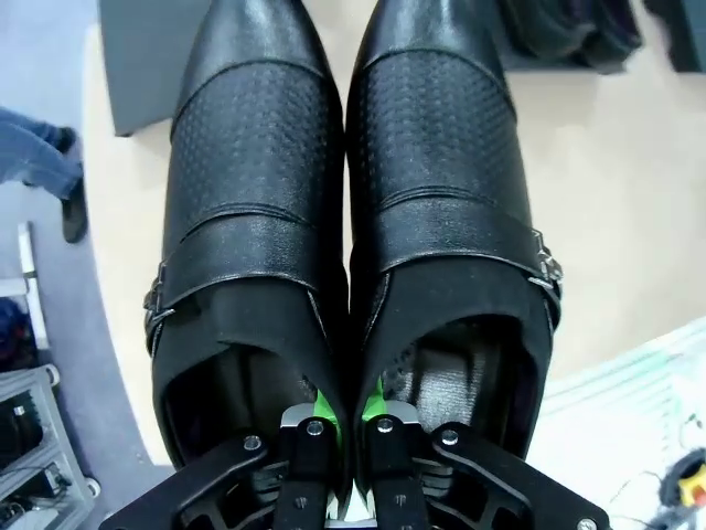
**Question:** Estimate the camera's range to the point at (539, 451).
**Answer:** About 59.7 cm.

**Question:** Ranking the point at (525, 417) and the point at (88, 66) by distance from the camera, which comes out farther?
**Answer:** The point at (88, 66).

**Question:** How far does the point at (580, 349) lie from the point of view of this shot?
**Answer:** About 45.3 cm.

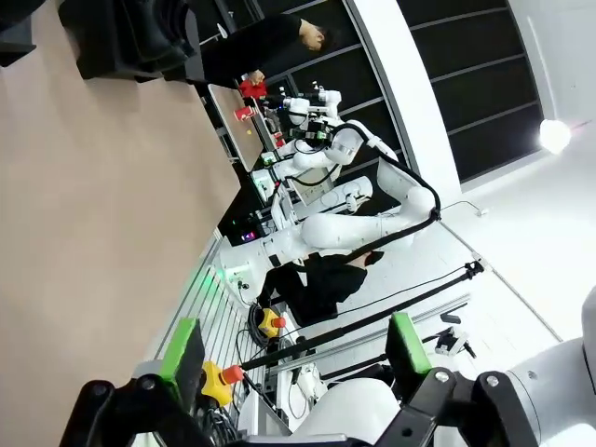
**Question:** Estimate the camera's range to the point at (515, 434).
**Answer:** About 6.4 cm.

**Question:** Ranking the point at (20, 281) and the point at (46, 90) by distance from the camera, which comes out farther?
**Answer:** The point at (46, 90).

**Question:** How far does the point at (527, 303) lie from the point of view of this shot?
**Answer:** About 244.0 cm.

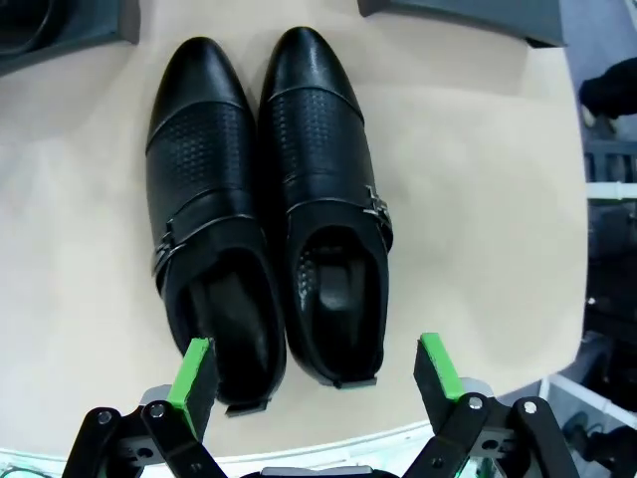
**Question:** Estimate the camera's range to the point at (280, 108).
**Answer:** About 24.4 cm.

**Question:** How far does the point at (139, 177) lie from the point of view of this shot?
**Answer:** About 27.1 cm.

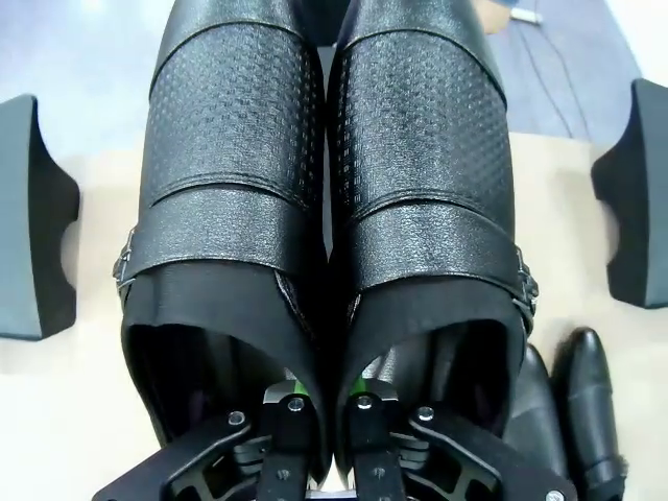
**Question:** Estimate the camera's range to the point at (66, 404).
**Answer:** About 34.0 cm.

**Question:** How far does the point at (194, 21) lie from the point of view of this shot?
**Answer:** About 13.3 cm.

